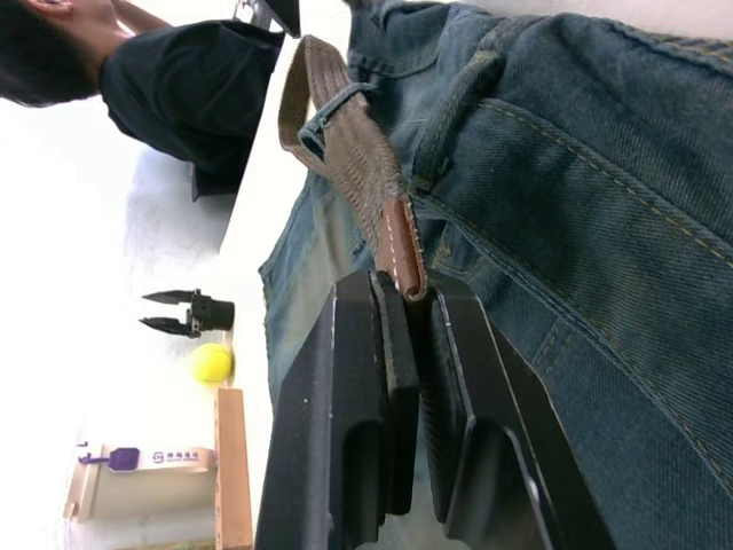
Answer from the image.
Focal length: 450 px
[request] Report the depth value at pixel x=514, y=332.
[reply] 7 inches
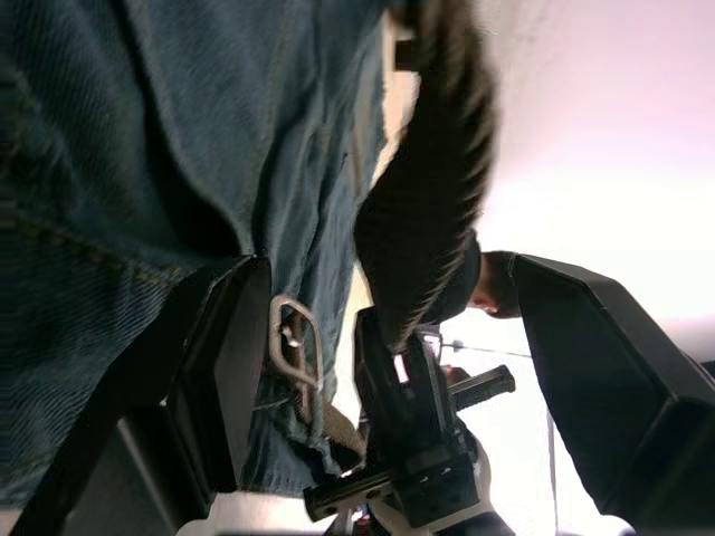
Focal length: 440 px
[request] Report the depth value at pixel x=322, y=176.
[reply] 10 inches
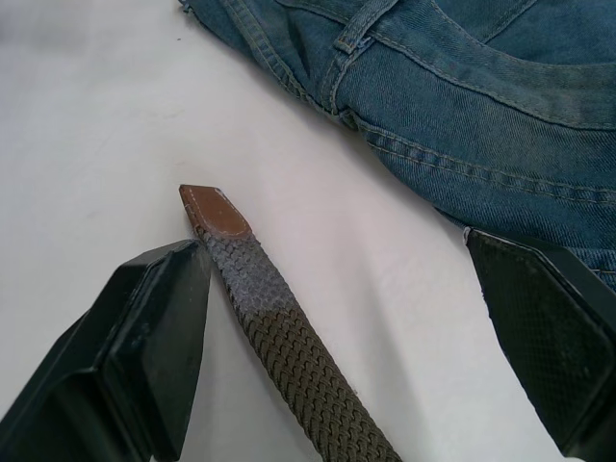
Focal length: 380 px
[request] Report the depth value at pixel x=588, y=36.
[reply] 8 inches
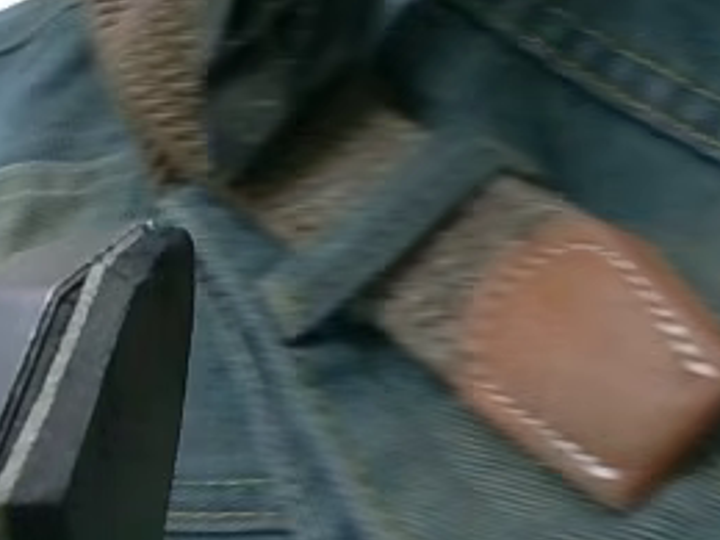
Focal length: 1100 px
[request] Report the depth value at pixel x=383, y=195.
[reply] 8 inches
